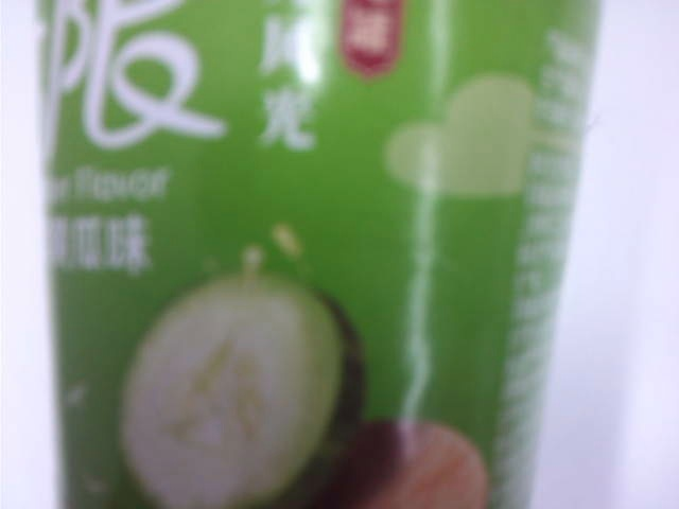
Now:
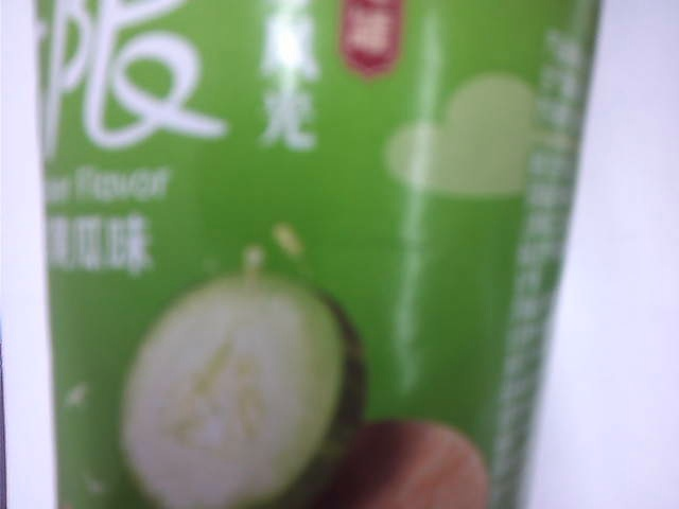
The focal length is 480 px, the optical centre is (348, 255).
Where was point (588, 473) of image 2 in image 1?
out of view
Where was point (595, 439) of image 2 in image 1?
out of view
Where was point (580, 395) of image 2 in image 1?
out of view
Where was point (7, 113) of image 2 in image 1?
out of view
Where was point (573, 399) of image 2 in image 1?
out of view
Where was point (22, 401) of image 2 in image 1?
out of view
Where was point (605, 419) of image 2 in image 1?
out of view
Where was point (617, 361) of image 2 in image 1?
out of view
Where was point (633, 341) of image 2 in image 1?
out of view
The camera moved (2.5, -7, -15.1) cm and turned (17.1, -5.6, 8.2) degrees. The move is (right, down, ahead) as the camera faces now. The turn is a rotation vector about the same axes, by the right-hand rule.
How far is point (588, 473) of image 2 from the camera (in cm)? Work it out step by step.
In image 1: out of view, so can't triangulate
Estimated depth ≈ 23.2 cm
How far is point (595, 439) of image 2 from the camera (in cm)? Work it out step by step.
In image 1: out of view, so can't triangulate
Estimated depth ≈ 23.3 cm
